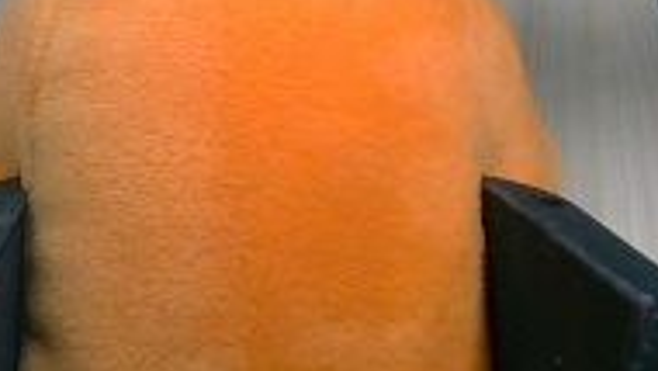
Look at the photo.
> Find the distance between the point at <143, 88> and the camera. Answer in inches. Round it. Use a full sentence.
The z-distance from the camera to the point at <143, 88> is 3 inches.
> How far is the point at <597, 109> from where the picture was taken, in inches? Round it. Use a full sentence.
In this image, the depth of the point at <597, 109> is roughly 11 inches.
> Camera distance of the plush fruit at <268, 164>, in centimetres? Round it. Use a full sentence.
Along the camera's viewing axis, the plush fruit at <268, 164> is 8 centimetres out.
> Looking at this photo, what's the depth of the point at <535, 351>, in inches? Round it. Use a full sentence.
The point at <535, 351> is at a depth of 3 inches.
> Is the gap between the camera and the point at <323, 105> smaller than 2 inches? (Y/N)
N.
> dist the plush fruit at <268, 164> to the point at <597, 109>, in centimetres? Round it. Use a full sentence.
The real-world distance between the plush fruit at <268, 164> and the point at <597, 109> is approximately 21 centimetres.
